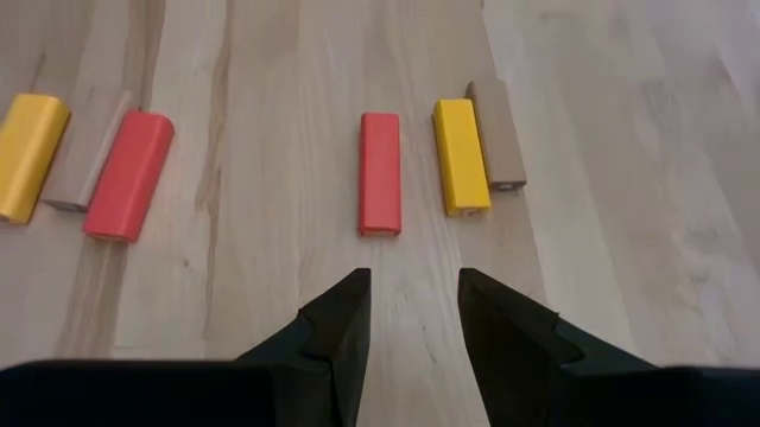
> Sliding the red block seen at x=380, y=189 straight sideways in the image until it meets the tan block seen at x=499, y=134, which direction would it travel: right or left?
right
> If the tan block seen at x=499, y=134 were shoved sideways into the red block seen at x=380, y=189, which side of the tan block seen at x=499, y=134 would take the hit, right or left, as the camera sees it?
left
